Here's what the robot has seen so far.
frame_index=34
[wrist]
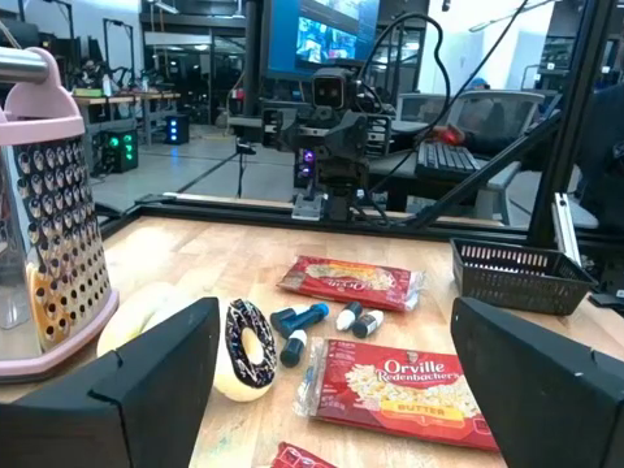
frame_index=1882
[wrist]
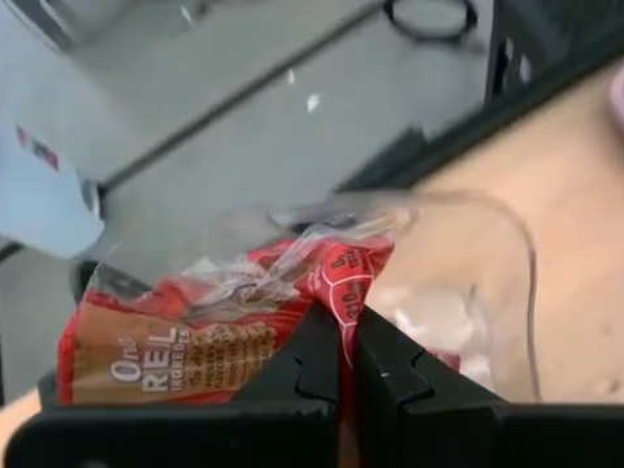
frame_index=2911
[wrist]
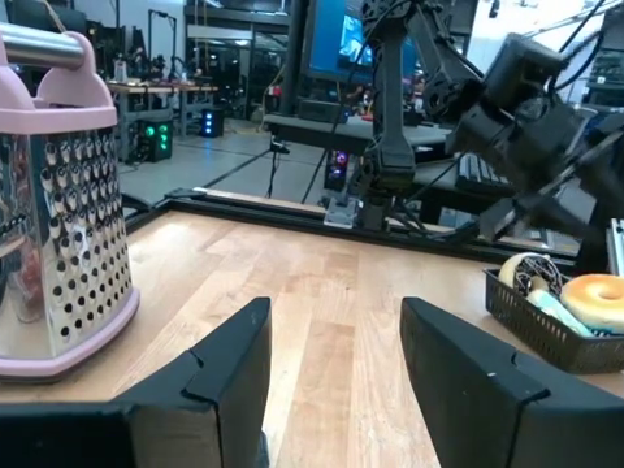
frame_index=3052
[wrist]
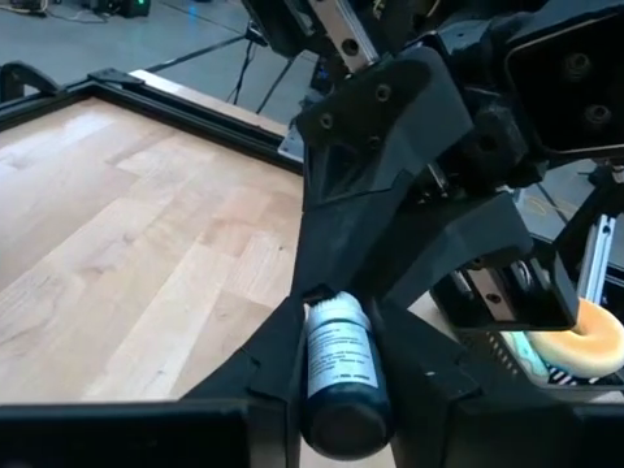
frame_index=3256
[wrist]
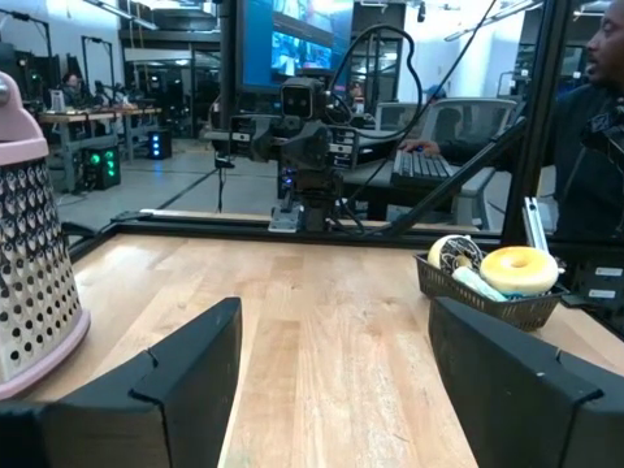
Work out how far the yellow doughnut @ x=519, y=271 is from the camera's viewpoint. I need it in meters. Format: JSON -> {"result_m": 0.491}
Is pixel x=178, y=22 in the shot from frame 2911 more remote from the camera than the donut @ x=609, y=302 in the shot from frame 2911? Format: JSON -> {"result": true}
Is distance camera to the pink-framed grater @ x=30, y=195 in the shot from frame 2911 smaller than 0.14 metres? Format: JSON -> {"result": false}
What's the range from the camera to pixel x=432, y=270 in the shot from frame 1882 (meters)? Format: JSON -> {"result_m": 0.282}
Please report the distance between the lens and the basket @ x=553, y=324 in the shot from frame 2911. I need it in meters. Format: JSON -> {"result_m": 0.446}
